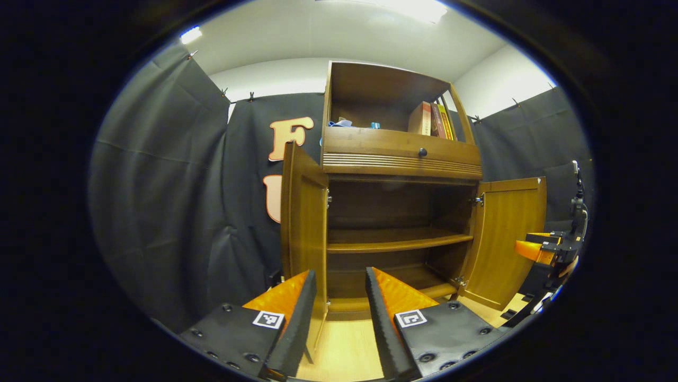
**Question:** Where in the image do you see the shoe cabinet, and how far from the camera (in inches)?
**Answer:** column 397, row 153, 17.4 in

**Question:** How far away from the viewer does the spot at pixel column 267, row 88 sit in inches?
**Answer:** 47.4 in

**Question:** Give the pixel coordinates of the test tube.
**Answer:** not in this picture

